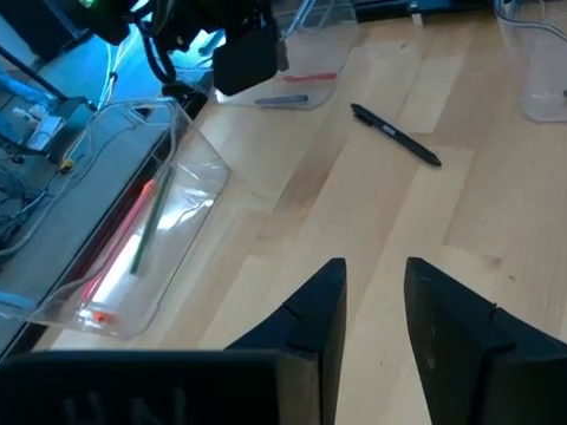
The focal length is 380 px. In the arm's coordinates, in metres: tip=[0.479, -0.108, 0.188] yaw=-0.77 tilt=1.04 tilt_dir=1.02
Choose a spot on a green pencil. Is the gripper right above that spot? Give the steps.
Green pencil: at (151, 226)
Going straight down, the gripper lands at: (455, 409)
Offset right in the picture: about -0.335 m
Offset up in the picture: about 0.234 m
Picture right, in the arm's axes = (cos(yaw), sin(yaw)) = (cos(-0.77), sin(-0.77)) = (0.718, -0.696)
Picture up, in the arm's axes = (-sin(yaw), cos(yaw)) = (0.696, 0.718)
Move = offset right * picture right + offset up * picture up = -0.335 * (0.718, -0.696) + 0.234 * (0.696, 0.718) = (-0.078, 0.401) m
Goal = tip + move = (0.479, -0.108) + (-0.078, 0.401) = (0.401, 0.293) m
Distance to move = sqrt((-0.078)^2 + 0.401^2) = 0.409 m
Lined up (within 0.02 m)? 0.409 >= 0.02, so no
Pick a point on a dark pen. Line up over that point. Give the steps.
Dark pen: at (362, 112)
Going straight down, the gripper lands at: (455, 409)
Offset right in the picture: about -0.046 m
Offset up in the picture: about 0.298 m
Picture right, in the arm's axes = (cos(yaw), sin(yaw)) = (cos(-0.77), sin(-0.77)) = (0.718, -0.696)
Picture up, in the arm's axes = (-sin(yaw), cos(yaw)) = (0.696, 0.718)
Move = offset right * picture right + offset up * picture up = -0.046 * (0.718, -0.696) + 0.298 * (0.696, 0.718) = (0.174, 0.246) m
Goal = tip + move = (0.479, -0.108) + (0.174, 0.246) = (0.653, 0.138) m
Distance to move = sqrt(0.174^2 + 0.246^2) = 0.301 m
Lined up before the move (within 0.02 m)? 0.301 >= 0.02, so no
